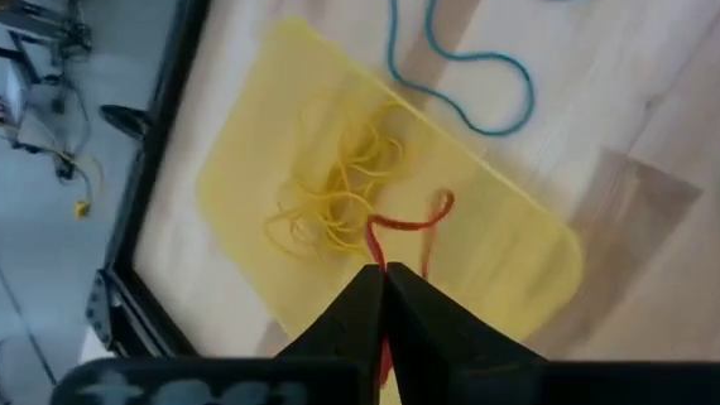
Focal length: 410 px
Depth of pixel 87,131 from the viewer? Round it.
approximately 230 cm

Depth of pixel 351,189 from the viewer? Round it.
approximately 26 cm

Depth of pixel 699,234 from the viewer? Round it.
approximately 17 cm

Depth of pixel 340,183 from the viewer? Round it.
approximately 26 cm

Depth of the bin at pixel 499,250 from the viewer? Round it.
approximately 21 cm

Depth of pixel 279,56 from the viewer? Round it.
approximately 30 cm

